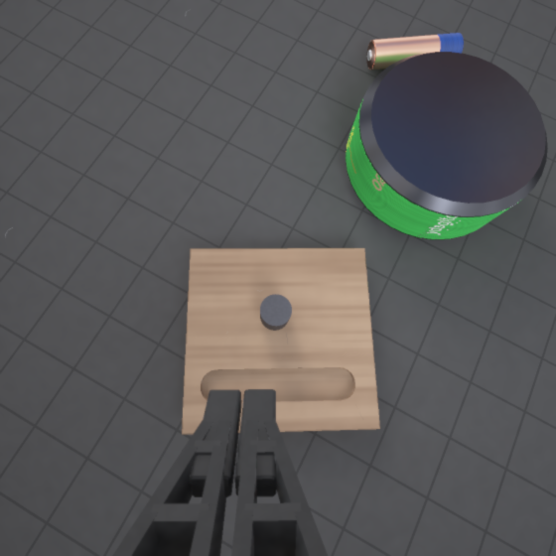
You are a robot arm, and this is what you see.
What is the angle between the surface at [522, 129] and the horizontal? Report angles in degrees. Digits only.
0
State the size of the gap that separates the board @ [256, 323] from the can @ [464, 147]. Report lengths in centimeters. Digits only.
2.0
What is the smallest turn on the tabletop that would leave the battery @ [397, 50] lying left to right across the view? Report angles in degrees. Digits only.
8
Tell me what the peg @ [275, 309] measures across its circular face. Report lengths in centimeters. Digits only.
1.2
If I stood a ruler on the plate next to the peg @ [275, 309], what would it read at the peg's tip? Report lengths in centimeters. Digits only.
1.5
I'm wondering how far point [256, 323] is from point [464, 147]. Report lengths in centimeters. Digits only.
11.6
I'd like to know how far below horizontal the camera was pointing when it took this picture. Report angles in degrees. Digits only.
75
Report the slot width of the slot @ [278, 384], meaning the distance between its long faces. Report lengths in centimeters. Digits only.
1.3
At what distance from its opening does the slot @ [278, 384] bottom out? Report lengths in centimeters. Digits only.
0.3
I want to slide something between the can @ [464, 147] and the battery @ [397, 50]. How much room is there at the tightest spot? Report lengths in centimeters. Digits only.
1.8
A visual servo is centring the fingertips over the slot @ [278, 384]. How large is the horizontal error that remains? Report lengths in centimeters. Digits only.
1.3
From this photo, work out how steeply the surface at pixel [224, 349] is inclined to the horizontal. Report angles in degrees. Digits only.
0
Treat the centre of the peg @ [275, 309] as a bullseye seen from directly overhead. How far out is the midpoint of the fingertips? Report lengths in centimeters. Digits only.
3.3
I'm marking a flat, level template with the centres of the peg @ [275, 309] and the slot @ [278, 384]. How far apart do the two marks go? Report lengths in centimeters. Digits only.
2.8
